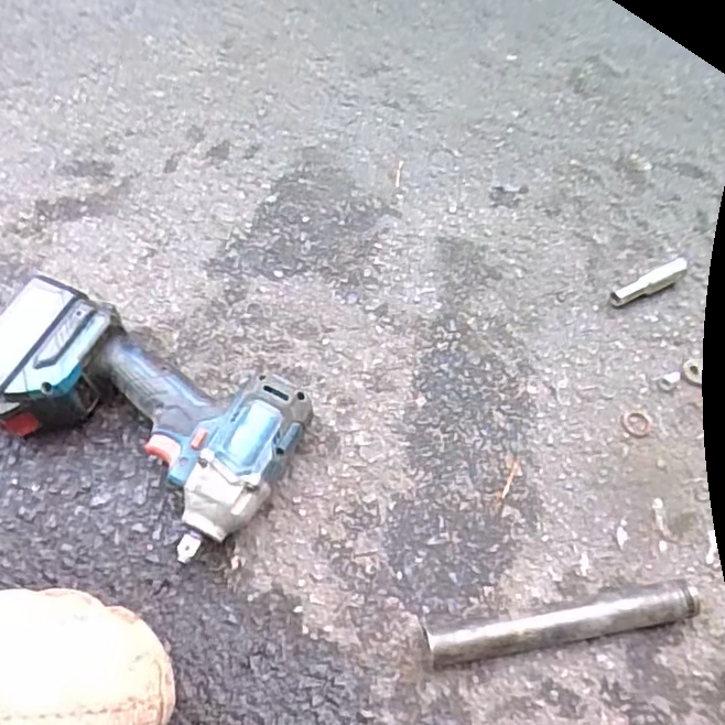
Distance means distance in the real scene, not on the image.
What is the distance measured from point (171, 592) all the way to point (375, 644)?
15.4 centimetres

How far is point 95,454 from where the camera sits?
526 mm

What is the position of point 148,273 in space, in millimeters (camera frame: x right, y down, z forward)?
(-201, -83, 612)

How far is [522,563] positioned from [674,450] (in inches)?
6.63

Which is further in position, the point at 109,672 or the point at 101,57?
the point at 101,57

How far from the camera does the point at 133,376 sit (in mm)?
506

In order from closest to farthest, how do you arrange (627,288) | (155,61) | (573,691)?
1. (573,691)
2. (627,288)
3. (155,61)

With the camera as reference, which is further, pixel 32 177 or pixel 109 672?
pixel 32 177

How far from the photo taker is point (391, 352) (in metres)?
0.58

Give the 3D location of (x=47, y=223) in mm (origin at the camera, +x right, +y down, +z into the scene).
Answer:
(-302, -134, 627)

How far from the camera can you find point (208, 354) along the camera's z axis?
0.57 m

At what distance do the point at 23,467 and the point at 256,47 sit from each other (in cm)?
53.1

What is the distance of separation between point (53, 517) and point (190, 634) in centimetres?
14.2

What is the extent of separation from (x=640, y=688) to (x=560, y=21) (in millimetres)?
719

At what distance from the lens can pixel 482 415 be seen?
556 mm

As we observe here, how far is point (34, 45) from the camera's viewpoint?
28.65 inches

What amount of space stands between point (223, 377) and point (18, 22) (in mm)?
513

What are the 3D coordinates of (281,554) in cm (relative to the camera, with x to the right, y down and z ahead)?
(-6.2, 14.6, 49.7)

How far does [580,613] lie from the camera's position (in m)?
0.46

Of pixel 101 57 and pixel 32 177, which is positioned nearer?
pixel 32 177

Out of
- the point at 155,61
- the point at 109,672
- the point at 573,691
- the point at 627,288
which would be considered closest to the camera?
the point at 109,672

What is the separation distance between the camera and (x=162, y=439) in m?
0.49

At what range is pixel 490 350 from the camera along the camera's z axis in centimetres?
58.5
